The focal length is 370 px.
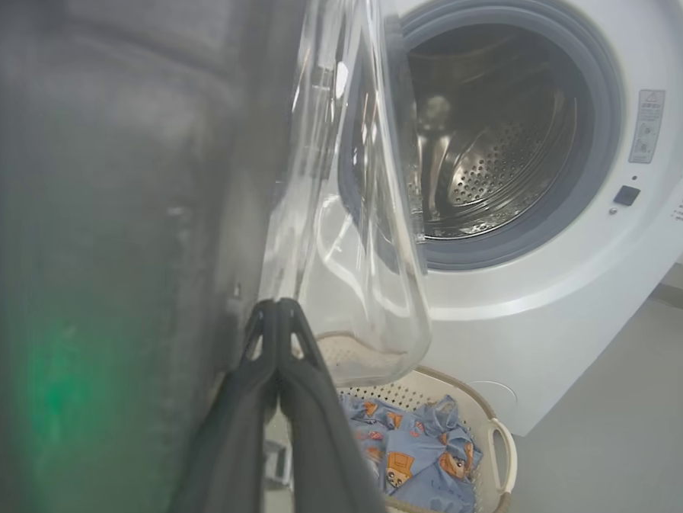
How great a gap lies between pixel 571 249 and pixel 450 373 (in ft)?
0.848

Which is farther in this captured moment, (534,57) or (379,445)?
(379,445)

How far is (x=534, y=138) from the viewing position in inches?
18.51

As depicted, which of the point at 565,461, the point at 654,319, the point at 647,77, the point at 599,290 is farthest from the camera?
the point at 654,319

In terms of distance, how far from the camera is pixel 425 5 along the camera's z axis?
0.396 m

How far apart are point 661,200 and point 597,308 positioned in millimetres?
157

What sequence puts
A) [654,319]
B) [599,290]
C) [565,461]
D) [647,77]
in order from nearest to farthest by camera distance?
[647,77], [599,290], [565,461], [654,319]

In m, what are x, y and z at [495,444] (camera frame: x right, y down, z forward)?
(0.208, 0.257, 0.553)

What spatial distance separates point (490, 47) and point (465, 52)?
0.99 inches

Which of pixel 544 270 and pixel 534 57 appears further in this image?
pixel 544 270

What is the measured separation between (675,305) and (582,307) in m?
1.113

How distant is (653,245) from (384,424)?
0.427 meters

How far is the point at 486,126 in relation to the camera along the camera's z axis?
0.475 meters

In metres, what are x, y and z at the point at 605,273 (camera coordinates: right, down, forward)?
(0.334, 0.021, 0.521)

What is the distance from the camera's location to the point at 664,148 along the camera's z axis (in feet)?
1.481

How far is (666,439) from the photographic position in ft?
2.682

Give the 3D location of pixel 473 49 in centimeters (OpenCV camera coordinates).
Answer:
(14.4, -22.6, 42.0)

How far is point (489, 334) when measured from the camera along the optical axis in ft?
1.949

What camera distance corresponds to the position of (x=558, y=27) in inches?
15.60

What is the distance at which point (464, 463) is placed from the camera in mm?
551

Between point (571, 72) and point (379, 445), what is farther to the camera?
point (379, 445)

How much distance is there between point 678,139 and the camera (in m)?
0.441

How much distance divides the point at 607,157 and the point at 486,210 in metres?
0.142
